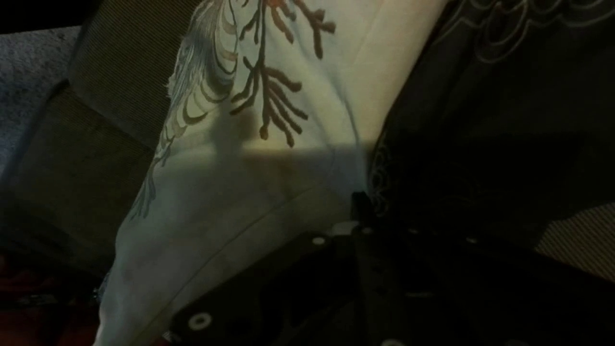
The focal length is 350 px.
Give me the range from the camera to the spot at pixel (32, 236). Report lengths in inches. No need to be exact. Looks like 35 in.
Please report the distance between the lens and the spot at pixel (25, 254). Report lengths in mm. The camera is 916 mm from the spot at pixel (25, 254).
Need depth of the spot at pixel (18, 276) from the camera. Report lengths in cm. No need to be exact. Roughly 90 cm from the viewpoint.
